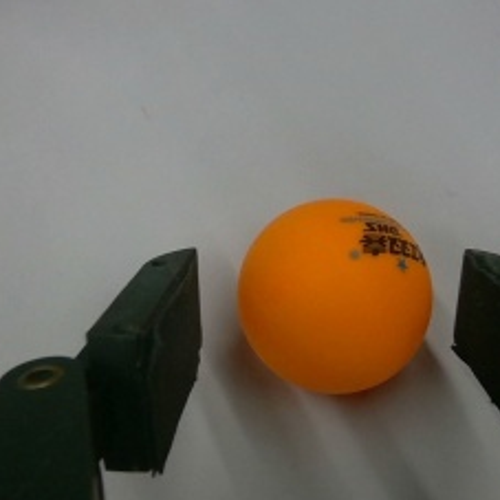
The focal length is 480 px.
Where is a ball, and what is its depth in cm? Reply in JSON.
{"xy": [335, 296], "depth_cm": 8.4}
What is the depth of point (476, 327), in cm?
8.8
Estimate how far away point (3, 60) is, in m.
0.147
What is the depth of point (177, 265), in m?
0.085
